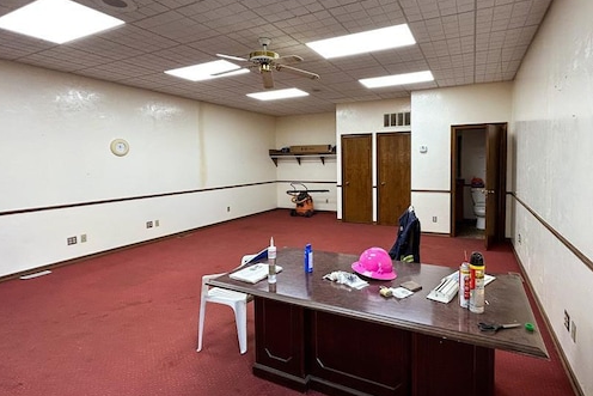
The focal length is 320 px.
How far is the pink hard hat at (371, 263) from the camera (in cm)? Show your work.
Edge pixels: (351, 267), (394, 267)
True span: about 26.7 cm
Apparent span = 394 - 351 = 43 px
Depth = focal length * true span / apparent span = 320 * 26.7 / 43 = 198.7 cm
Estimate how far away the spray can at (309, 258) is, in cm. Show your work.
Edge pixels: (309, 243), (308, 273)
True span: about 20.0 cm
Apparent span = sqrt((309 - 308)^2 + (273 - 243)^2) = 30 px
Depth = focal length * true span / apparent span = 320 * 20.0 / 30 = 213.3 cm
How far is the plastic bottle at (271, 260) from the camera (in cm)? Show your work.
Edge pixels: (272, 236), (272, 283)
True span: about 29.7 cm
Apparent span = 283 - 236 = 47 px
Depth = focal length * true span / apparent span = 320 * 29.7 / 47 = 202.2 cm
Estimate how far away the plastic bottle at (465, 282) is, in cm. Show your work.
Edge pixels: (465, 262), (464, 308)
True span: about 23.4 cm
Apparent span = sqrt((465 - 464)^2 + (308 - 262)^2) = 46 px
Depth = focal length * true span / apparent span = 320 * 23.4 / 46 = 162.8 cm
